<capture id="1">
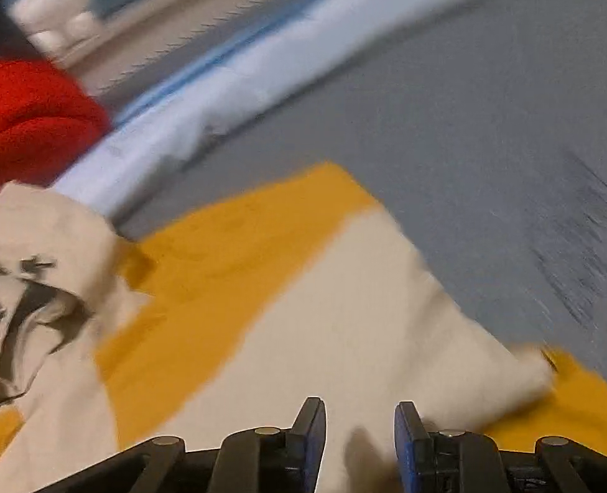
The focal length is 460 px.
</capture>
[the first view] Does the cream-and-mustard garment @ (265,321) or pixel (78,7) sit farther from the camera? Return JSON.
{"answer": "pixel (78,7)"}
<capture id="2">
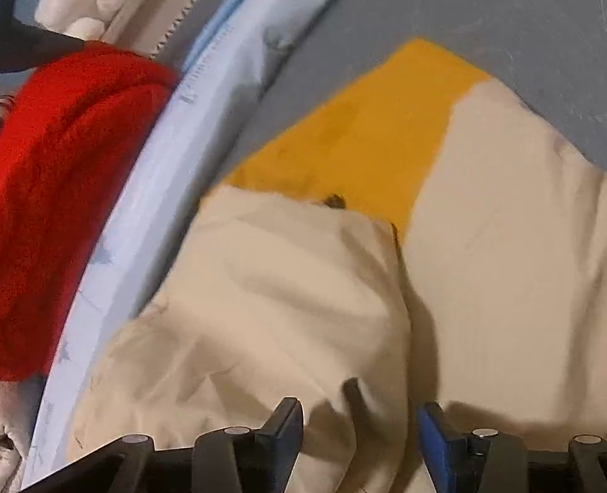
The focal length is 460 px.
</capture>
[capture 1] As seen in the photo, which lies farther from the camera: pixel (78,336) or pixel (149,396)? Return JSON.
{"answer": "pixel (78,336)"}
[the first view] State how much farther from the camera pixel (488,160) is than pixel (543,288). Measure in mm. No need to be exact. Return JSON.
{"answer_mm": 101}
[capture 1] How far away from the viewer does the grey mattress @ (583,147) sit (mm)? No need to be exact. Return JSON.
{"answer_mm": 324}
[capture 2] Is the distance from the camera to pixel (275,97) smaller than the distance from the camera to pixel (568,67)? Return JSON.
{"answer": false}
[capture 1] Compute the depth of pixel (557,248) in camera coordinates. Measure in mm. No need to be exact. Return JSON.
{"answer_mm": 268}
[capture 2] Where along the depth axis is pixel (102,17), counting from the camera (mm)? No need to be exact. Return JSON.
{"answer_mm": 967}
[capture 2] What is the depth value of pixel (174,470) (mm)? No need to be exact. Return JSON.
{"answer_mm": 86}
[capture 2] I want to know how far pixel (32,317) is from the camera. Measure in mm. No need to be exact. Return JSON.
{"answer_mm": 669}
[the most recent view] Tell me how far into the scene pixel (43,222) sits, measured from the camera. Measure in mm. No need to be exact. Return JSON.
{"answer_mm": 607}
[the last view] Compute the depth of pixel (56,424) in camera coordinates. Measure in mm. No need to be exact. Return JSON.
{"answer_mm": 604}
